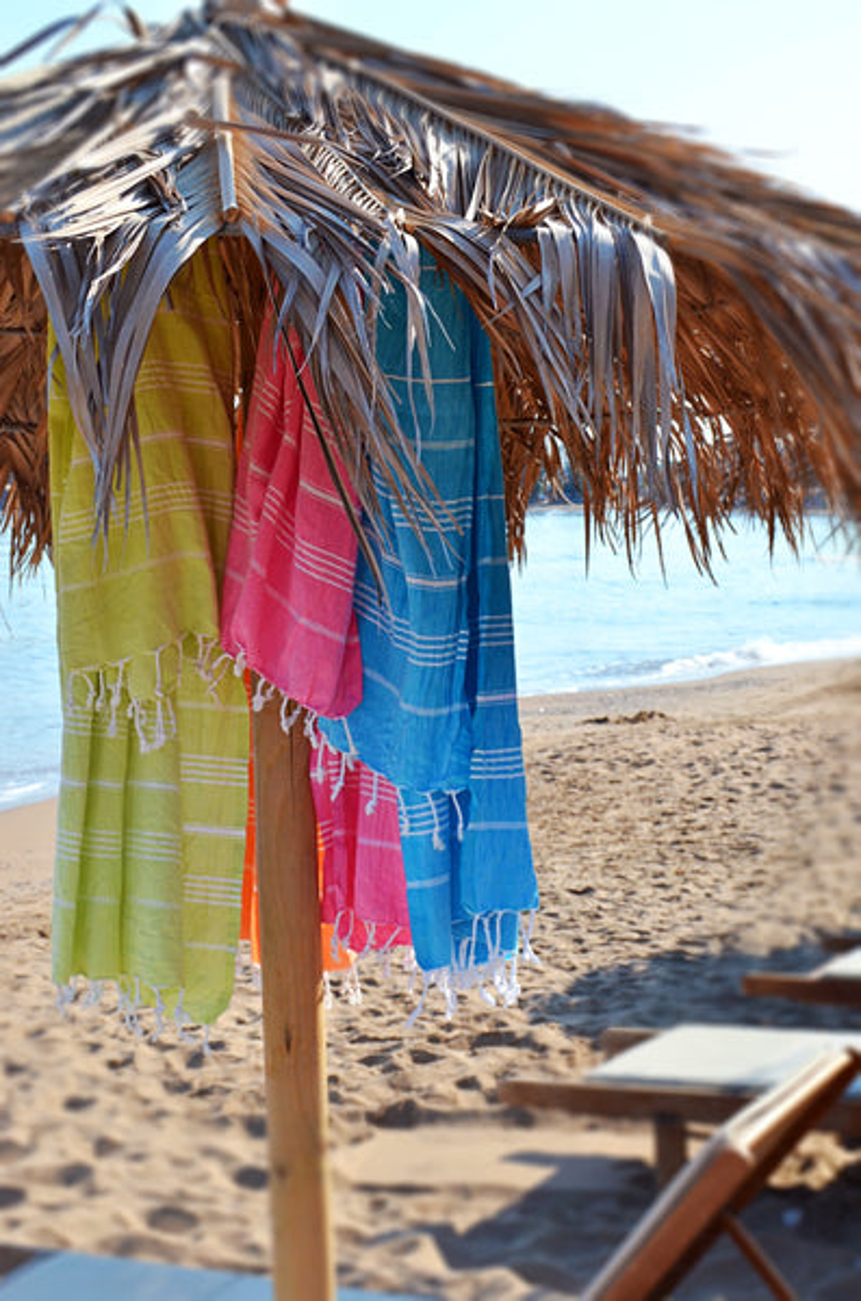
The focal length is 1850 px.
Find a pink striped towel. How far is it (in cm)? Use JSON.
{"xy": [291, 547], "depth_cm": 225.7}
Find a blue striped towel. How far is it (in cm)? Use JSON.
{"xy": [450, 658], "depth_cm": 226.9}
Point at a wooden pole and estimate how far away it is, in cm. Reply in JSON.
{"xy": [293, 1013], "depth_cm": 233.9}
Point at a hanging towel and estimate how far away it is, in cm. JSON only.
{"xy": [155, 684], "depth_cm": 227.0}
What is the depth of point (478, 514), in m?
2.316
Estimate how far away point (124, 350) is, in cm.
206.7
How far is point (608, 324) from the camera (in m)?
2.187
